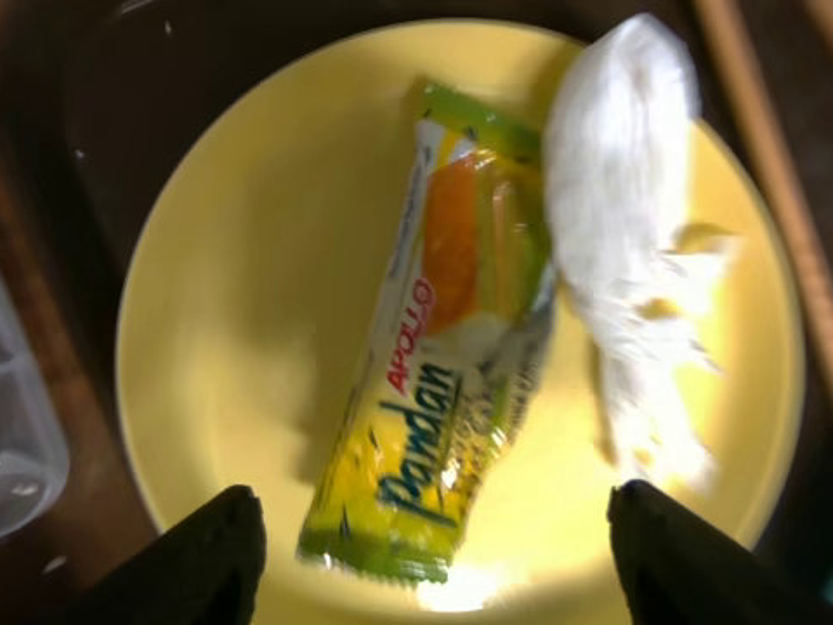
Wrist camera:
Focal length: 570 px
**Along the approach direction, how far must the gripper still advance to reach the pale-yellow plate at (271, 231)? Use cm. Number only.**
8.4

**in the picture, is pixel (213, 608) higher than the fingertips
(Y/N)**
N

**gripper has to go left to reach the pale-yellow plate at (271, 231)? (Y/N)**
Y

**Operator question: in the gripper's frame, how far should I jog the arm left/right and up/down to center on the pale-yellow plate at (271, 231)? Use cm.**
left: 4.5, up: 2.2

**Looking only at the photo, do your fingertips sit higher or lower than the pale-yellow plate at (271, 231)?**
lower

